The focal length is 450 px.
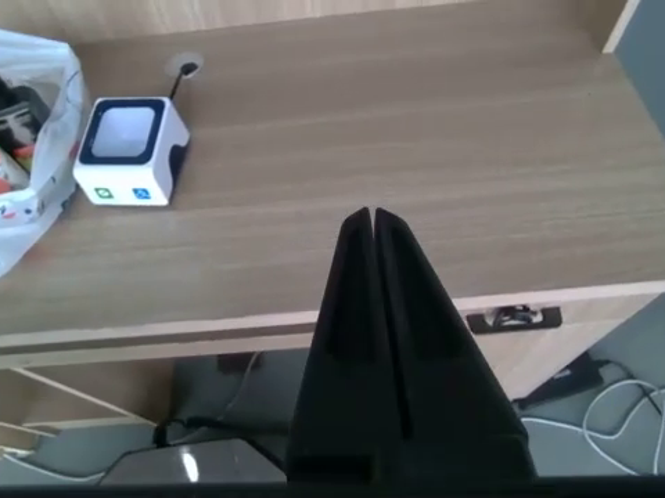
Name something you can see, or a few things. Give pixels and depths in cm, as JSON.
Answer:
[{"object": "barcode scanner", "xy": [129, 150], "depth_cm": 47.4}]

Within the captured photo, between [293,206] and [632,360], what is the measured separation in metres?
0.997

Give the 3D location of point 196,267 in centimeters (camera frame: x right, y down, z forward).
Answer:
(-13.8, 1.8, 45.8)

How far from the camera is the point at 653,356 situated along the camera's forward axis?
3.496 ft

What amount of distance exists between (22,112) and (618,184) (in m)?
0.645

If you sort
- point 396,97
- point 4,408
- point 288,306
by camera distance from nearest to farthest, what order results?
point 288,306
point 396,97
point 4,408

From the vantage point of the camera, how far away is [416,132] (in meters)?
0.531

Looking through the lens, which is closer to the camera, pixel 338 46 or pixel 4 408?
pixel 338 46

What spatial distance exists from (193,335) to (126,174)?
0.182 m

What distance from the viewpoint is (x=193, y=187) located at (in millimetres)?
512

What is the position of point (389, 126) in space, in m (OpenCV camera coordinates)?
(0.068, -0.147, 0.540)

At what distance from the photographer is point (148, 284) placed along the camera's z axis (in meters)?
0.451

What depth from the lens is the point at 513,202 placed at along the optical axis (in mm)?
472

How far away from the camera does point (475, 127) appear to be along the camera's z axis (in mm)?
528

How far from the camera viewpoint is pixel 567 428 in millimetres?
1015

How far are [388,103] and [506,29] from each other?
216 millimetres

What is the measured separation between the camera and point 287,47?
633 millimetres

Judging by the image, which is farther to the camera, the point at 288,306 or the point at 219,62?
the point at 219,62
